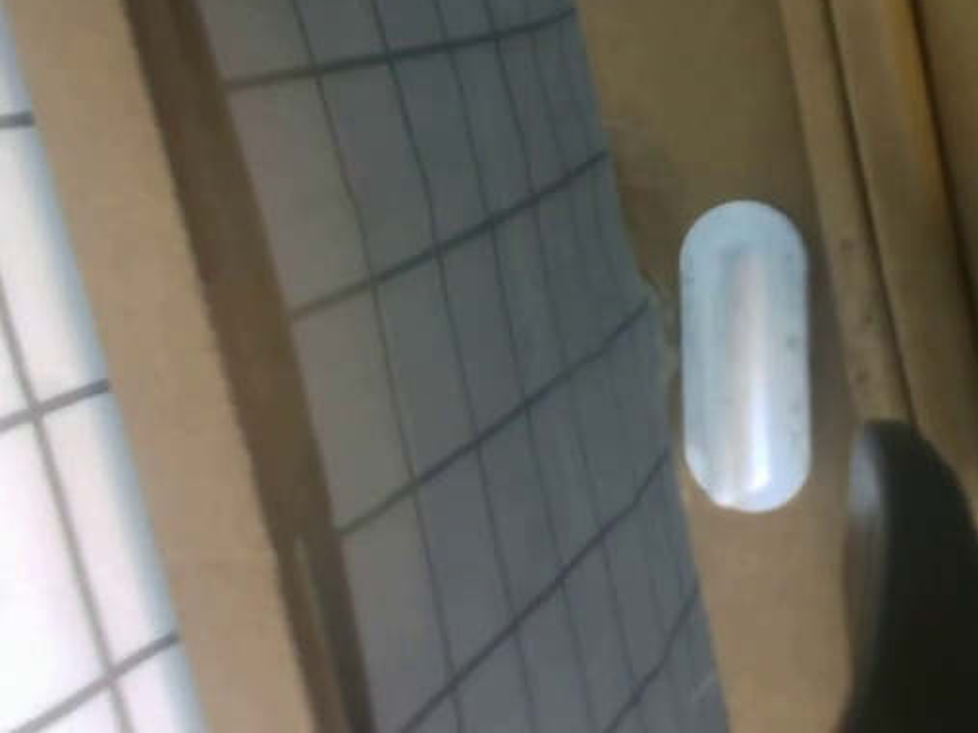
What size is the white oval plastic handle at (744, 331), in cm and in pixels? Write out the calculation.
True span: about 4.1 cm
Endpoints: (743, 201), (747, 510)
Span in the image = sqrt((747 - 743)^2 + (510 - 201)^2) = 309 px
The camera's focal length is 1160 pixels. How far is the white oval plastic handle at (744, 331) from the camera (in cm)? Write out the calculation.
Distance from the camera = focal length * true span / span in the image = 1160 * 4.1 / 309 = 15.4 cm
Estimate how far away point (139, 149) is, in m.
0.20
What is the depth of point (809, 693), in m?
0.16
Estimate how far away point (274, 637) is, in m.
0.21
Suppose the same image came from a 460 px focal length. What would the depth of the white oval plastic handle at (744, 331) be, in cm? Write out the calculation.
Distance from the camera = focal length * true span / span in the image = 460 * 4.1 / 309 = 6.1 cm
